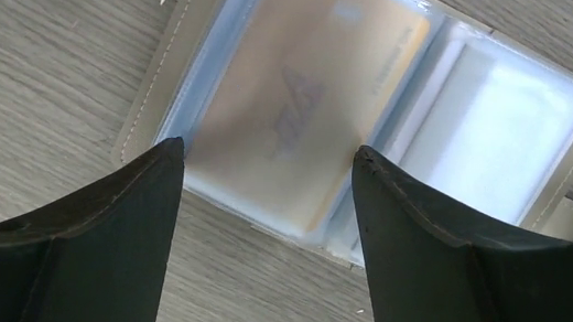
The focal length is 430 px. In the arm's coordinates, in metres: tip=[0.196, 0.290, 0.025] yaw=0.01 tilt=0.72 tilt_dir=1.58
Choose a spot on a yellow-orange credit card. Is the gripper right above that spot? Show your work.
Yellow-orange credit card: pixel (305, 82)
Where the gripper would land: (266, 150)
Gap right in the picture ~ 0.013 m
Gap up in the picture ~ 0.024 m
Picture right, in the arm's axes = (cos(yaw), sin(yaw)) = (cos(0.01), sin(0.01)) = (1.000, 0.010)
Picture up, in the arm's axes = (-sin(yaw), cos(yaw)) = (-0.010, 1.000)
Move = gap right * picture right + gap up * picture up = 0.013 * (1.000, 0.010) + 0.024 * (-0.010, 1.000) = (0.013, 0.024) m
New position = tip + move = (0.196, 0.290) + (0.013, 0.024) = (0.209, 0.314) m
Distance to move = sqrt(0.013**2 + 0.024**2) = 0.027 m
Lined up (within 0.02 m)? 0.027 >= 0.02, so no
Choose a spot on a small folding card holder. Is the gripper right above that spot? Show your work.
Small folding card holder: pixel (493, 129)
Where the gripper would land: (266, 150)
Gap right in the picture ~ 0.083 m
Gap up in the picture ~ 0.007 m
Picture right, in the arm's axes = (cos(yaw), sin(yaw)) = (cos(0.01), sin(0.01)) = (1.000, 0.010)
Picture up, in the arm's axes = (-sin(yaw), cos(yaw)) = (-0.010, 1.000)
Move = gap right * picture right + gap up * picture up = 0.083 * (1.000, 0.010) + 0.007 * (-0.010, 1.000) = (0.083, 0.008) m
New position = tip + move = (0.196, 0.290) + (0.083, 0.008) = (0.279, 0.298) m
Distance to move = sqrt(0.083**2 + 0.008**2) = 0.083 m
Lined up (within 0.02 m)? 0.083 >= 0.02, so no
